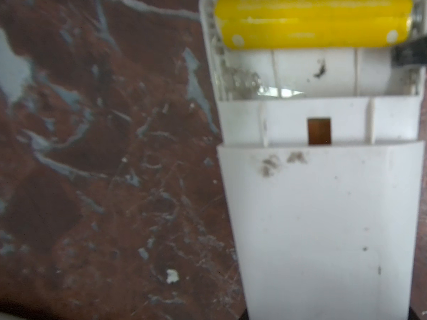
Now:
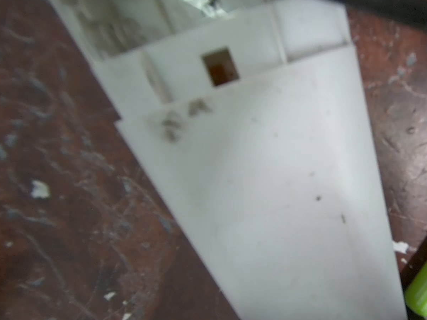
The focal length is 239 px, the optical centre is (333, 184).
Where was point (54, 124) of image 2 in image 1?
[178, 222]
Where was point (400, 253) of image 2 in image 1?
out of view
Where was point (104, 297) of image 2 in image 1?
out of view
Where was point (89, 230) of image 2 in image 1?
[209, 300]
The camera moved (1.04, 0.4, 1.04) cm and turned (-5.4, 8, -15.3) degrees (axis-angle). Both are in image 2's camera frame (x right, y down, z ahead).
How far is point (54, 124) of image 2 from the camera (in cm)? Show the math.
Match in image 1: (178, 222)
Lens distortion: small
Without the rotation = (178, 222) rotated by (5.4, -8, 15.3) degrees = (124, 151)
Parallax in x = 124 - 54 = 70 px
Pixels from centre = 124 - 333 = -209 px
Depth = (focal length * move right - pixels from centre * move ahead) / parallax = (239 * 1.04 - (-209) * 1.04) / 70 = (248.56 - (-217.36)) / 70 = 465.92 / 70 = 6.7 cm
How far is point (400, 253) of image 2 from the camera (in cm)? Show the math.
Match in image 1: out of view, so can't triangulate
Depth: about 8.5 cm
